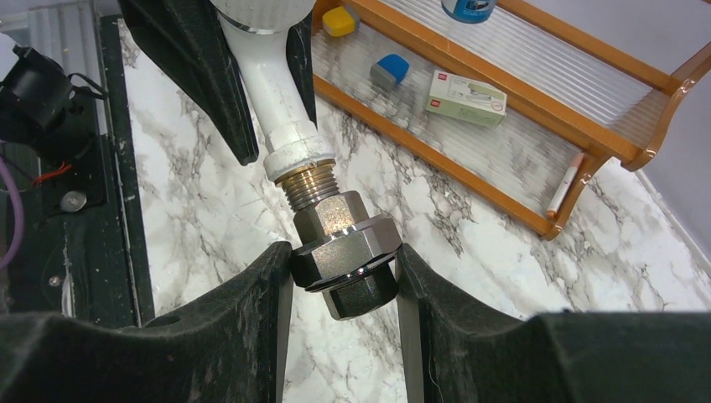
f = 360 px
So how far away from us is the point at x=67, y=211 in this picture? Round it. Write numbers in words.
Eighteen inches
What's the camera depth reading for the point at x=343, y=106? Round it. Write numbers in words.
Twenty-one inches
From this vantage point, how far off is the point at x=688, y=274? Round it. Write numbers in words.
Nineteen inches
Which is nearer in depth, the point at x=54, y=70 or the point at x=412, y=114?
The point at x=54, y=70
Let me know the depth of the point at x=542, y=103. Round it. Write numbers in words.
Fifteen inches
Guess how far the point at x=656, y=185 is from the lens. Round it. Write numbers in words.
Twenty-two inches
